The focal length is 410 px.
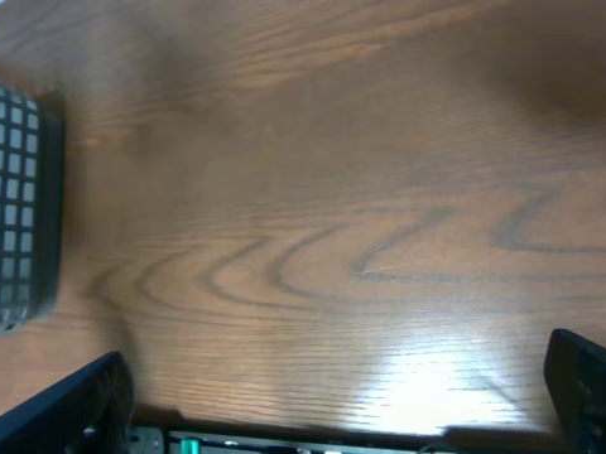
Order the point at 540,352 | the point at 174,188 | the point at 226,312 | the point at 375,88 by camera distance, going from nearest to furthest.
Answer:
the point at 540,352
the point at 375,88
the point at 226,312
the point at 174,188

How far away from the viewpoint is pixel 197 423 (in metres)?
0.480

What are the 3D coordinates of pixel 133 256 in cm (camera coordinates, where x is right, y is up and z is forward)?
(-22.4, -3.9, 55.6)

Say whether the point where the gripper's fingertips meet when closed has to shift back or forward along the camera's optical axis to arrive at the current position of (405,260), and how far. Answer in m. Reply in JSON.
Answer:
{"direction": "forward", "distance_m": 0.287}

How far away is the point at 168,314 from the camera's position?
1.696ft

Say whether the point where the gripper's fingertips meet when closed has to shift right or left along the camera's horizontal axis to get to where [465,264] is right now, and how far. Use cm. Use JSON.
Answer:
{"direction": "right", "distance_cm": 13.9}

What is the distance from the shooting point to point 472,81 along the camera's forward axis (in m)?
0.368

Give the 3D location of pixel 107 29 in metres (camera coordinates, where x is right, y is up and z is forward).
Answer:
(-0.293, 0.298, 0.628)

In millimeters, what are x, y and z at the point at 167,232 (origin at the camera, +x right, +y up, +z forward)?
(-172, -7, 532)

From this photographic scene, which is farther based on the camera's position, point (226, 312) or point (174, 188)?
point (174, 188)

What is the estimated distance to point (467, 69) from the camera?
37.1cm

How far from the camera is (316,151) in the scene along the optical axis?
439 millimetres

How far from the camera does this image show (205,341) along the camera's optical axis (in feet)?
1.595

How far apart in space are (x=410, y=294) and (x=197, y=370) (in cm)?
27.1

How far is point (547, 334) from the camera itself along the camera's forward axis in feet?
1.047

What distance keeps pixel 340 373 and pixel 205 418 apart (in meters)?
0.182

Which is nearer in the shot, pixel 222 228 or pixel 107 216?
pixel 222 228

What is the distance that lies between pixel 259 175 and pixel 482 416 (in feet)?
1.071

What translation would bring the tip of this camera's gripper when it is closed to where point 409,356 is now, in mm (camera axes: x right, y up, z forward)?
(93, -84, 276)

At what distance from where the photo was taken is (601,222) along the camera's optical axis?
30.9cm

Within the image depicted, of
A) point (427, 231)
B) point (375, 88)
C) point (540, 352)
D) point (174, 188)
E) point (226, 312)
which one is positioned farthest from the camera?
point (174, 188)

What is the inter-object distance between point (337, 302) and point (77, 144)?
0.483 meters

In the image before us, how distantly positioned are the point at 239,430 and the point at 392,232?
0.900ft

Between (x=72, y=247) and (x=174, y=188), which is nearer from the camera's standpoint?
(x=174, y=188)

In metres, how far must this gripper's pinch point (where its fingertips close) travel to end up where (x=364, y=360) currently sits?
0.315

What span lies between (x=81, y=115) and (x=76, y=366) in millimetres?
370

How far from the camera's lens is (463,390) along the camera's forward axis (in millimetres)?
346
